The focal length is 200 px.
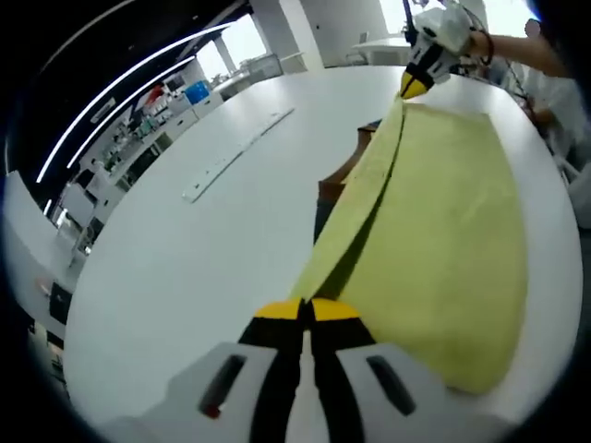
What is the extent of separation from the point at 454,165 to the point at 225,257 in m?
0.272

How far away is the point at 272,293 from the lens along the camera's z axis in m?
0.152

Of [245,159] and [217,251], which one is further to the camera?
[245,159]

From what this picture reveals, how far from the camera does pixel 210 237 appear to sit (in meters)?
0.218

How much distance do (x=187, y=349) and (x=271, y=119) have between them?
0.433 metres

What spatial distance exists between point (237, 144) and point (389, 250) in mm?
344

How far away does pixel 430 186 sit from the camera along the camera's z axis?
0.159 m

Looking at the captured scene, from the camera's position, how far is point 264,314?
0.300 feet

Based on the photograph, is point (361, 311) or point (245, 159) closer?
point (361, 311)

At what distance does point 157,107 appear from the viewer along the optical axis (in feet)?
12.838

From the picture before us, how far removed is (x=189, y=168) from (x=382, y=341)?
18.32 inches

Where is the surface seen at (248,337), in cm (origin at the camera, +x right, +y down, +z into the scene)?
(-2.4, 5.3, 7.2)

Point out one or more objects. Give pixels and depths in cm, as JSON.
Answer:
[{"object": "large white table", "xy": [185, 258], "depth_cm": 20.9}, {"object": "long pale strip", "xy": [235, 155], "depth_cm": 32.7}, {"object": "yellow-green garment", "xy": [443, 231], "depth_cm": 13.1}]

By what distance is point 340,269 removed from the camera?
136 mm

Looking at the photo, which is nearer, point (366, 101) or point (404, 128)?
point (404, 128)

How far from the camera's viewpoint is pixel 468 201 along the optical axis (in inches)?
5.41

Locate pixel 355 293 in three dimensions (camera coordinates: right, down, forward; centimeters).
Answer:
(3.6, 5.4, 12.7)

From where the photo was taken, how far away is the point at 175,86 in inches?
130.45
